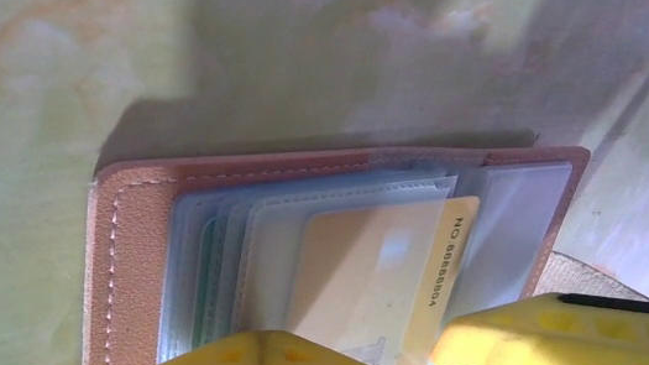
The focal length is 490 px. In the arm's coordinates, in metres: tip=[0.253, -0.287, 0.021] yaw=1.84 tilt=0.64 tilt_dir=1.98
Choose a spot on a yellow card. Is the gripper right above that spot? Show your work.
Yellow card: at (367, 274)
Where the gripper would land: (261, 326)
Offset right in the image ~ 0.028 m
Offset up in the image ~ 0.003 m
Image right, in the arm's axes = (cos(yaw), sin(yaw)) = (cos(1.84), sin(1.84)) = (-0.266, 0.964)
Image up, in the arm's axes = (-sin(yaw), cos(yaw)) = (-0.964, -0.266)
Move = offset right * image right + offset up * image up = 0.028 * (-0.266, 0.964) + 0.003 * (-0.964, -0.266) = (-0.010, 0.026) m
New position = tip + move = (0.253, -0.287) + (-0.010, 0.026) = (0.243, -0.261) m
Length of the move = sqrt((-0.010)**2 + 0.026**2) = 0.028 m
Lined up (within 0.02 m)? 0.028 >= 0.02, so no
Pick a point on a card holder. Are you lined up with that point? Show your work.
Card holder: at (126, 274)
Where the gripper would land: (261, 326)
Offset right in the image ~ -0.023 m
Offset up in the image ~ 0.018 m
Image right, in the arm's axes = (cos(yaw), sin(yaw)) = (cos(1.84), sin(1.84)) = (-0.266, 0.964)
Image up, in the arm's axes = (-sin(yaw), cos(yaw)) = (-0.964, -0.266)
Move = offset right * image right + offset up * image up = -0.023 * (-0.266, 0.964) + 0.018 * (-0.964, -0.266) = (-0.011, -0.027) m
New position = tip + move = (0.253, -0.287) + (-0.011, -0.027) = (0.242, -0.314) m
Length of the move = sqrt((-0.011)**2 + (-0.027)**2) = 0.029 m
Lined up (within 0.02 m)? 0.029 >= 0.02, so no
